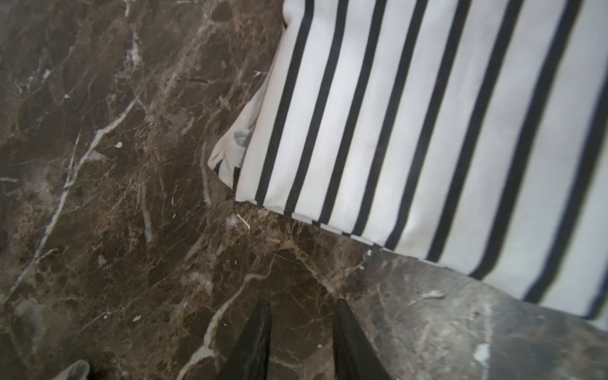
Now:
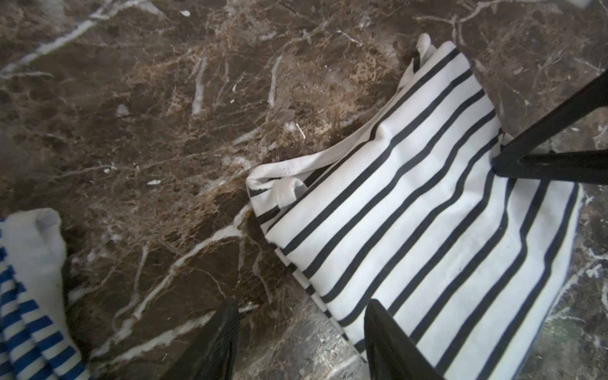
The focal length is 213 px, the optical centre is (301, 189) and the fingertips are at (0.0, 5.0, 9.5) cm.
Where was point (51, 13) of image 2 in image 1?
[44, 198]
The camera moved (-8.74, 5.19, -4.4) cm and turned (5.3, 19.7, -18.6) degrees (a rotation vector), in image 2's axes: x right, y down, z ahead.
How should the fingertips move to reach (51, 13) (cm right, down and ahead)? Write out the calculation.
Match in image 1: (44, 198)
Lens distortion: small
Corrected for the turn = (44, 198) rotated by (-5.3, -19.7, 18.6) degrees = (-253, 65)
Disparity in x = -253 − 51 = -304 px
Pixels from centre = -253 − 301 = -554 px
Depth = (focal length × move right − pixels from centre × move ahead) / disparity = (213 × (-8.74) − (-554) × (-4.4)) / (-304) = (-1861.62 − 2437.6) / (-304) = -4299.22 / (-304) = 14.1 cm
Right of the camera ≈ -16.6 cm
Down from the camera ≈ -11.0 cm
Offset = (right, down, depth) − fingertips = (-16.6, -11.0, 14.1) − (0.0, 5.0, 9.5) = (-16.6, -16.0, 4.6) cm
Between the fingers? no
